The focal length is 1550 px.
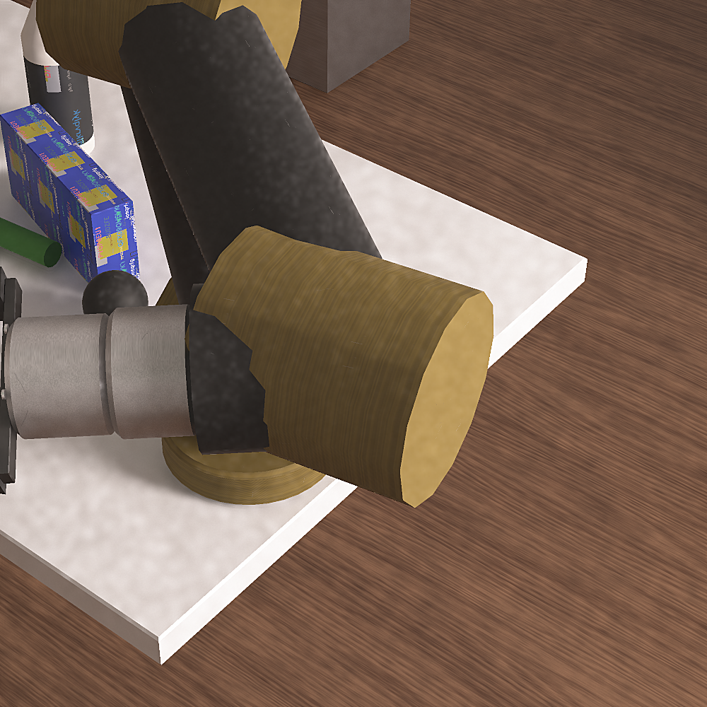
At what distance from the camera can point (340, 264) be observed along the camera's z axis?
2.421ft

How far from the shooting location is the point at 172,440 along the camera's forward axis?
1.20 meters

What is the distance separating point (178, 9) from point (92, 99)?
807 millimetres

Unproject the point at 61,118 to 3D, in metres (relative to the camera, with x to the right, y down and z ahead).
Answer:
(-0.286, -0.230, 1.522)

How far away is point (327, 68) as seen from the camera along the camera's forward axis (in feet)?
10.04

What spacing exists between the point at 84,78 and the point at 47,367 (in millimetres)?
838

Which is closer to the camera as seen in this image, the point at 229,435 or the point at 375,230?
the point at 229,435

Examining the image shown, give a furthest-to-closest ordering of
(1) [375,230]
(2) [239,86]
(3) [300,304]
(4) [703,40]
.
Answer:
(4) [703,40] > (1) [375,230] > (2) [239,86] > (3) [300,304]

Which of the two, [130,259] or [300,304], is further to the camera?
[130,259]

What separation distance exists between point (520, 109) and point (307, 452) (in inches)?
95.18

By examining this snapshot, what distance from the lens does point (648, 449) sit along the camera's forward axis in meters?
2.34

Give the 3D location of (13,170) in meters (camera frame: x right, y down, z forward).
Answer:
(-0.323, -0.174, 1.475)

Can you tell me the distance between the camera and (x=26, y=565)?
3.861ft

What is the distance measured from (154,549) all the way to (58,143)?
17.19 inches

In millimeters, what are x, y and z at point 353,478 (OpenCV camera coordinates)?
(0, 59, 734)

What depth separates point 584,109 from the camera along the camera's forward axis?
3.07 m

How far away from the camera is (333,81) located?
309.5 centimetres

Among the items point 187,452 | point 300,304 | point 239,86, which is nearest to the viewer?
point 300,304

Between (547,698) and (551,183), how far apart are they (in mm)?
1168

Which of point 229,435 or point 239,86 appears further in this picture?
point 239,86

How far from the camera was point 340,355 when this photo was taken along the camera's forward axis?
708mm

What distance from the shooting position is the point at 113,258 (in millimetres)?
1372

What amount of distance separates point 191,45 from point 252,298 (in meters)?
0.19
